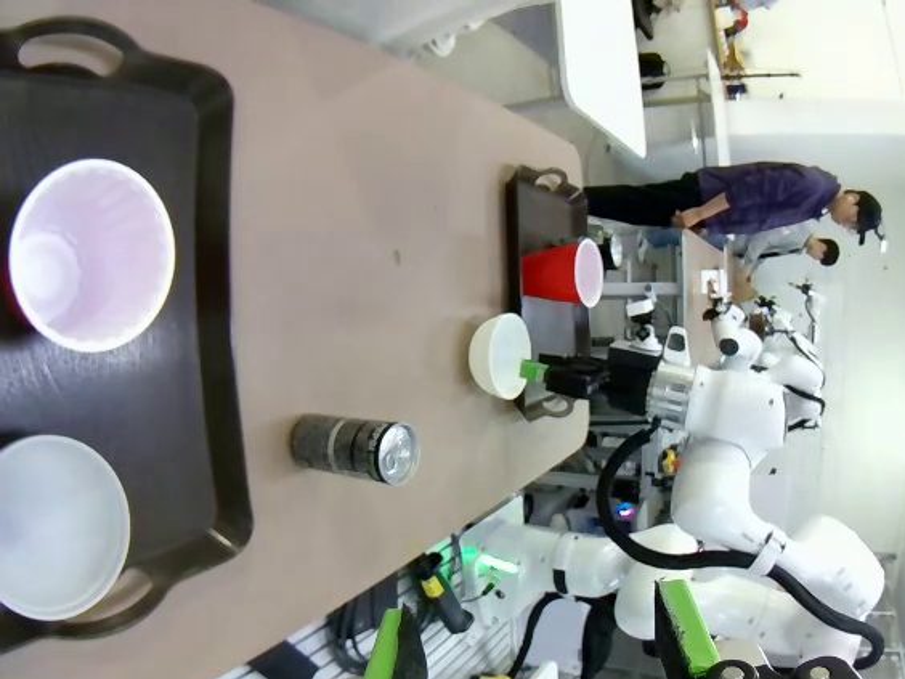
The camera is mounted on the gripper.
Okay, the red cup at (565, 273) versus the can at (379, 450): which one's closer to the camera?
the can
Okay, the white bowl at (66, 525) versus the tray at (151, 402): which one's closer to the camera?
the white bowl
I'm wondering whether the red cup at (565, 273) is less wide than 0.05 meters. Write 1 for yes and 0 for no.
0
Find the true width of the can at (379, 450).
about 0.05 meters
Tell me how long the red cup at (565, 273) is, end to end.
about 0.14 meters
